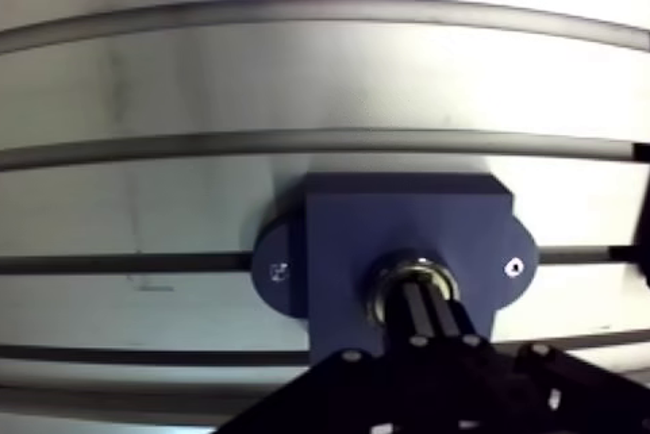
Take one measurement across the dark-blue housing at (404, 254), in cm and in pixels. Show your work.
Actual span: about 11.4 cm
Edges: (252, 277), (531, 235)
Span in the image = sqrt((531 - 252)^2 + (277 - 235)^2) = 282 px
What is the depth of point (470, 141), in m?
0.199
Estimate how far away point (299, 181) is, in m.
0.197
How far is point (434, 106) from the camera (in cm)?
18.6
